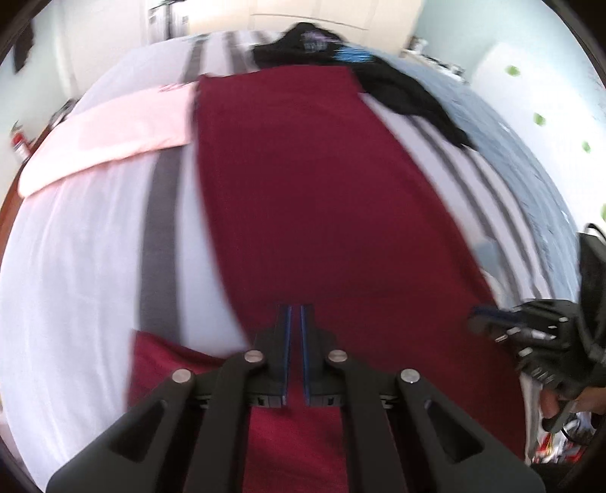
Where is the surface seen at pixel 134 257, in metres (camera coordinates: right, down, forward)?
(-0.132, 0.008, 0.155)

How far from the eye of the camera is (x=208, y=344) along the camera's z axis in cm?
13.7

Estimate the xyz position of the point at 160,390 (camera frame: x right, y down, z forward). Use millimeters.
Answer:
(-44, 46, 55)

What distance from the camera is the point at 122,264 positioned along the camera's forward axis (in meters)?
0.15

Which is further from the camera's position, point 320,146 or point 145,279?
point 320,146

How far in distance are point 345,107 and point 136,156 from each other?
28.6cm

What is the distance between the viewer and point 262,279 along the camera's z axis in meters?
0.16

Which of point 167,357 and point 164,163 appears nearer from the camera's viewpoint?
point 167,357

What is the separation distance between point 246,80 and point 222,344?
35.9 centimetres

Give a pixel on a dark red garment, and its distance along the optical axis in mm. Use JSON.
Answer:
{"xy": [314, 197], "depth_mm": 196}

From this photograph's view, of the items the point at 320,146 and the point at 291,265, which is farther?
the point at 320,146

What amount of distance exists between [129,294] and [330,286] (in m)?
0.15

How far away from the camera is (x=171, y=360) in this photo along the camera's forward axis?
0.12 meters

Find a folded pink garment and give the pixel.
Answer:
(110, 133)

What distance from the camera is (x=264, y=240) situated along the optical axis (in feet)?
0.56

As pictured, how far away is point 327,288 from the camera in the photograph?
16.2 centimetres

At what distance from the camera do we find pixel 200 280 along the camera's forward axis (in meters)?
0.16

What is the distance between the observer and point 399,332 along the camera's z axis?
0.506 feet

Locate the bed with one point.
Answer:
(76, 266)

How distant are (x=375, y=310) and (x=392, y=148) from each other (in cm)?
21.2
